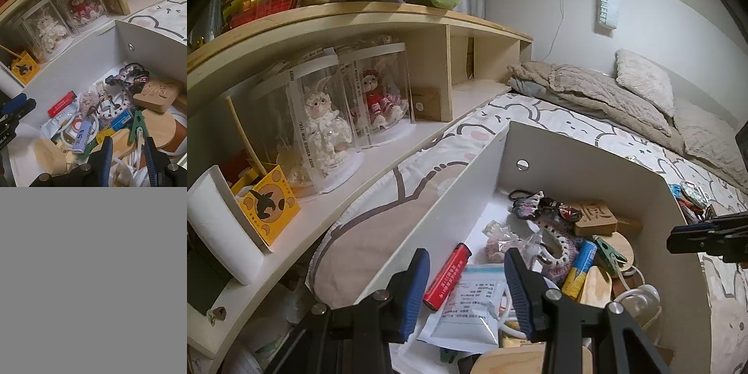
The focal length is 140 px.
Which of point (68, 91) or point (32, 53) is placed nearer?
point (68, 91)

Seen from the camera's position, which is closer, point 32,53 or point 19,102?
point 19,102

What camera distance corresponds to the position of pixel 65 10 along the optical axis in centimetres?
46.3

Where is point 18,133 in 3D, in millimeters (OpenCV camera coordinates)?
(-163, 78, 257)

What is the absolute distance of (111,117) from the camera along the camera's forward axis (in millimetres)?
241

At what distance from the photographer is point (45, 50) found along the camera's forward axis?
48.0 cm

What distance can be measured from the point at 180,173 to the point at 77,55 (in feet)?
0.89

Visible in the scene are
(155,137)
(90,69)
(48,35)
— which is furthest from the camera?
(48,35)

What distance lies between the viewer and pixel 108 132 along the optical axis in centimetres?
22.6

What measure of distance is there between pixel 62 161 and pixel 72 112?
4.00 inches

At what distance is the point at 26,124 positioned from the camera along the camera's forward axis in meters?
0.30

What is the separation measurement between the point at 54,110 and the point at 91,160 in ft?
0.80

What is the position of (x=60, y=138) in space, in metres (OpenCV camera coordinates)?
(-0.068, 0.086, 0.264)

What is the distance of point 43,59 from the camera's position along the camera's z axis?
1.690 feet

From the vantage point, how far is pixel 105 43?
29.7cm

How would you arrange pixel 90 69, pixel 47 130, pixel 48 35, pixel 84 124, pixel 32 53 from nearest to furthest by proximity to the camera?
pixel 84 124 → pixel 47 130 → pixel 90 69 → pixel 48 35 → pixel 32 53

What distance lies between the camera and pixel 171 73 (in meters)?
0.22

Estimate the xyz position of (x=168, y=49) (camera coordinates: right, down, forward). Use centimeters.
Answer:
(11.3, -7.1, 18.7)

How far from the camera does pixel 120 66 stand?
1.117 feet

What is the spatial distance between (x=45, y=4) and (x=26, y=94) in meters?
0.36

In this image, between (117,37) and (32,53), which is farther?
(32,53)

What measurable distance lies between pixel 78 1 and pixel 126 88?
1.526 ft

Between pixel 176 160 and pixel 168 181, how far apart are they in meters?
0.15
